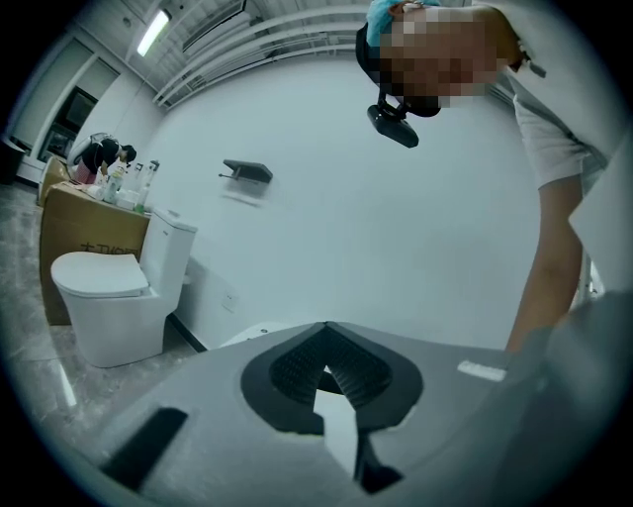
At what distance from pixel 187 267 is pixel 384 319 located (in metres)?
1.092

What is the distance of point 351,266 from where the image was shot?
0.564m

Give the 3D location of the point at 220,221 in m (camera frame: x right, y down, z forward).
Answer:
(-0.548, -0.154, 0.721)

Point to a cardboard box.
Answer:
(84, 239)

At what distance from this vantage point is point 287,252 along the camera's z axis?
621 millimetres

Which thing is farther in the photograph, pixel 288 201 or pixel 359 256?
pixel 288 201

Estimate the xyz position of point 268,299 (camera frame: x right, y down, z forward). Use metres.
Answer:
(-0.224, 0.217, 0.609)

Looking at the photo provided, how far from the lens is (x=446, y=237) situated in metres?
0.505

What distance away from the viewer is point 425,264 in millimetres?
510

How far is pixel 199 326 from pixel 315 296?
734mm

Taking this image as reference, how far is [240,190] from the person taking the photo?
721mm

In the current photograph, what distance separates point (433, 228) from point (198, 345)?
1.365m

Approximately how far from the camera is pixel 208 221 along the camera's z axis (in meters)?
0.742

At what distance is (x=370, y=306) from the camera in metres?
0.530

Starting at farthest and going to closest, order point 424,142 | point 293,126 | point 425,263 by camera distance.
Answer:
point 293,126 > point 424,142 > point 425,263

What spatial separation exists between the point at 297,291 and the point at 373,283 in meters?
0.302

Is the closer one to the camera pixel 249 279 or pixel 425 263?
pixel 425 263

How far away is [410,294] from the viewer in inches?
19.94
